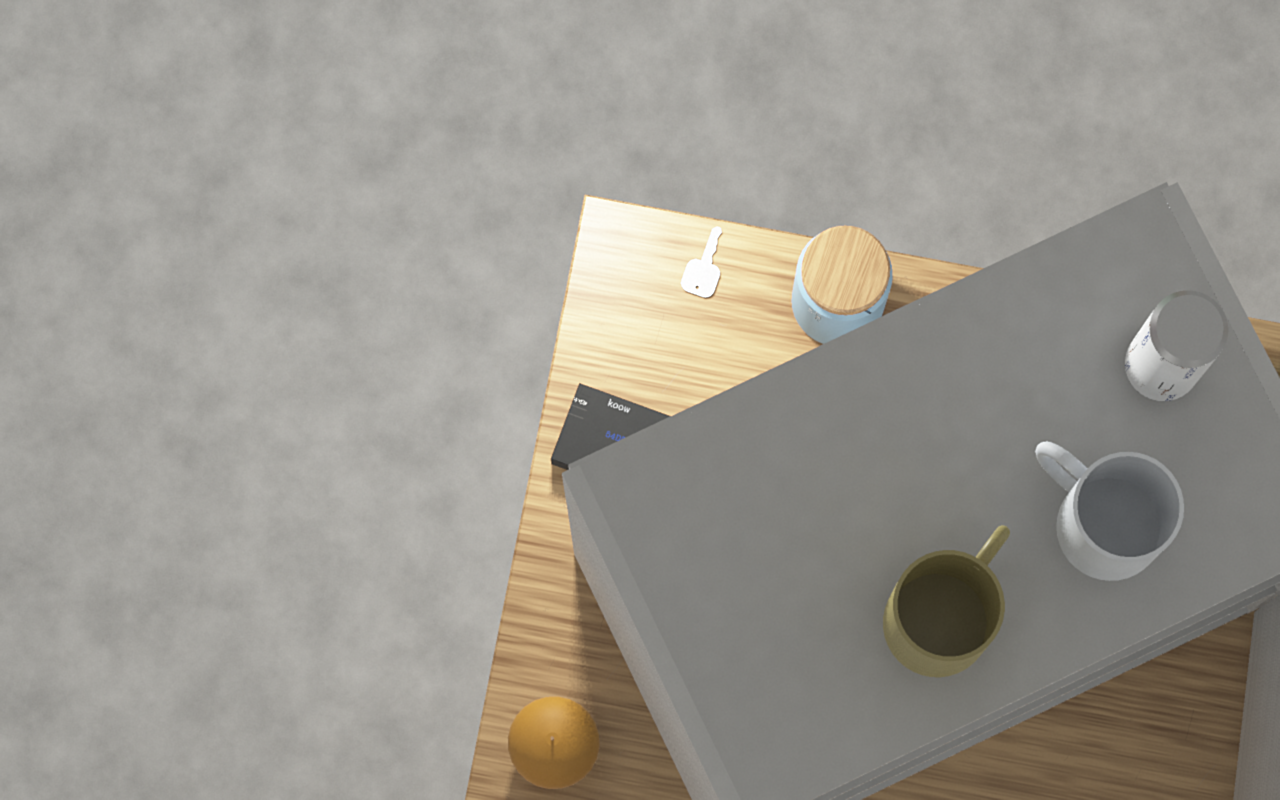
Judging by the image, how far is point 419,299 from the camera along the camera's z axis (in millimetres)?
3810

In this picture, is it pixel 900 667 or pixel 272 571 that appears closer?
pixel 900 667

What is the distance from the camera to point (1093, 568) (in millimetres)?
2459

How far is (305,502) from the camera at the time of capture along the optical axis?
148.45 inches

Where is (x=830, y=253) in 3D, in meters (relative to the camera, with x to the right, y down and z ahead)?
(0.151, -0.116, 2.828)

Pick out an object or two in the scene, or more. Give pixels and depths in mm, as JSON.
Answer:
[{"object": "jar", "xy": [840, 282], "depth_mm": 2824}, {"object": "key", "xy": [703, 270], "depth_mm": 2955}]

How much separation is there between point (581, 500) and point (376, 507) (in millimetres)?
1289

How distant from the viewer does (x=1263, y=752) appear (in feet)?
9.046

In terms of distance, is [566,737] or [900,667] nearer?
[900,667]

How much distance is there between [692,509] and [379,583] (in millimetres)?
1295

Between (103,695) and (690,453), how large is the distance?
54.71 inches

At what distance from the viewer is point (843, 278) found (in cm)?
282.4

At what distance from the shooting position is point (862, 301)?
2821 mm

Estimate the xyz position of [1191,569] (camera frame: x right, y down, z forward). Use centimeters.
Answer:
(38.6, 11.9, 249.4)

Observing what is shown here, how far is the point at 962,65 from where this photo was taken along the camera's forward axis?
12.646ft

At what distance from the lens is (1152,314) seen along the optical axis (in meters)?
2.394

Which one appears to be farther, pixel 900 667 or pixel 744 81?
pixel 744 81

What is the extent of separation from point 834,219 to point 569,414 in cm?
97.6
